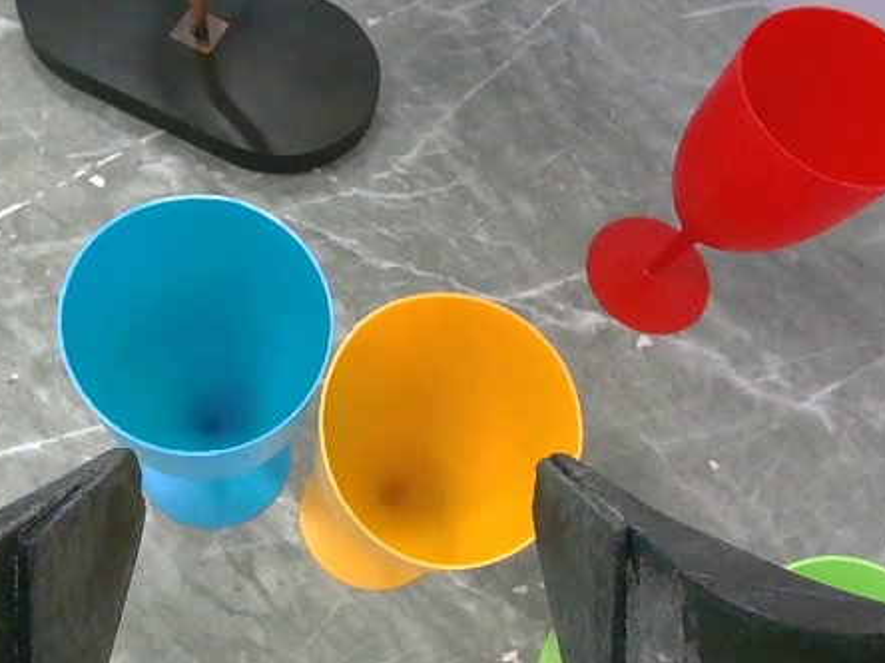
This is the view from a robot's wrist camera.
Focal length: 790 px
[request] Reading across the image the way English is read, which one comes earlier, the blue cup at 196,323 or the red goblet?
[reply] The blue cup.
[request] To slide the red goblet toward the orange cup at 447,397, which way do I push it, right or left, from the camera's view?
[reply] Left.
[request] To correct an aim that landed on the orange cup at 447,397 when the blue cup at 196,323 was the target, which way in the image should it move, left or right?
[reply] Left.
